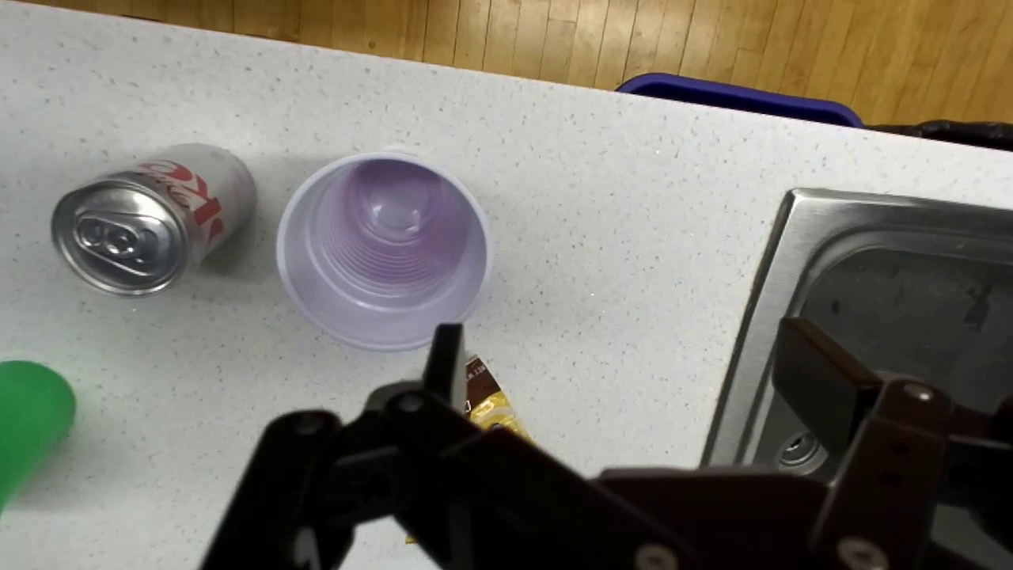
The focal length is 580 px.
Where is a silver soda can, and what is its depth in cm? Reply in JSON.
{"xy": [142, 222], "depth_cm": 25.2}
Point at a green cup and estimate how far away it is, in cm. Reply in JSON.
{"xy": [36, 397], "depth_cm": 35.7}
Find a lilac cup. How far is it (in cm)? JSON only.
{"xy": [385, 250], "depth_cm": 35.3}
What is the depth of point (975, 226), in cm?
41.8
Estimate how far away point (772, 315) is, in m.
0.416
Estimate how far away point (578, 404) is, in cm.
43.8
